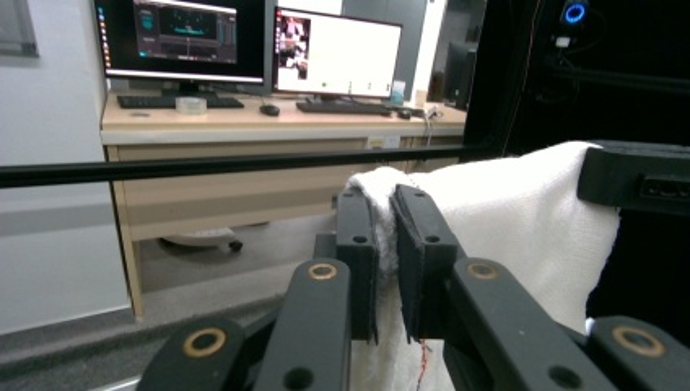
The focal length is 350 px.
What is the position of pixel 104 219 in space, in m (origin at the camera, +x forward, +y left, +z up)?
(1.120, 0.768, -0.074)

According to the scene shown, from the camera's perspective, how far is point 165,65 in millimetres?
1385

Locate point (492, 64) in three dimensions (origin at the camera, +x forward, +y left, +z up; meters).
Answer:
(1.301, -0.543, 0.487)

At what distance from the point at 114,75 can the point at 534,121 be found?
1640mm

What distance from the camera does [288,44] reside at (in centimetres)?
153.2

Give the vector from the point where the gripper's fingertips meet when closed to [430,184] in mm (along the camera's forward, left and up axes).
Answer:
(9, -20, 11)

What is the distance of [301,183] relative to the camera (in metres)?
1.467

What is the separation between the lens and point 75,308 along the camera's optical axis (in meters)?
1.184

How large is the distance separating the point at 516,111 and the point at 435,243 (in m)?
1.463

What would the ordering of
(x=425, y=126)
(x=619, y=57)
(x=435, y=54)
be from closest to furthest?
(x=619, y=57), (x=425, y=126), (x=435, y=54)

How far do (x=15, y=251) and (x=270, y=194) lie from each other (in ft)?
2.605

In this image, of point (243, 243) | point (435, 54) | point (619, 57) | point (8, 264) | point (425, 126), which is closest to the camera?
point (8, 264)

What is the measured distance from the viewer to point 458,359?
2.79 inches

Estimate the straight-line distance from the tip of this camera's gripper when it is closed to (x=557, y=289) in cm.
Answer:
10.9

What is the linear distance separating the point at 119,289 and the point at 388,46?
152.9 cm

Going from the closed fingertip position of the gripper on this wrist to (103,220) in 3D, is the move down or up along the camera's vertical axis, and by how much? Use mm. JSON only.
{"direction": "down", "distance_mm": 72}

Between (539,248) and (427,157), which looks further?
(427,157)

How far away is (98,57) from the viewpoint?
1.204 meters

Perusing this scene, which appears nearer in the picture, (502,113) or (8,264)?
(8,264)

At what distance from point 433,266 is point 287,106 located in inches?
61.07

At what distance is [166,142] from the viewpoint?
1104mm

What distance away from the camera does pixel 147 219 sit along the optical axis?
1.217m

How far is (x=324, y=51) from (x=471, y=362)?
1.689 metres

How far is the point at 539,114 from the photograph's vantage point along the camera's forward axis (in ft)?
4.608

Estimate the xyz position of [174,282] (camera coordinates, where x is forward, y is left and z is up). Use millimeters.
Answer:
(1527, 741, -376)

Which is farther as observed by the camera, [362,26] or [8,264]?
[362,26]

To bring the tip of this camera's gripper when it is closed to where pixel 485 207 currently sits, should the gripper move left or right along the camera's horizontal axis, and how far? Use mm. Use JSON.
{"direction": "right", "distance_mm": 43}
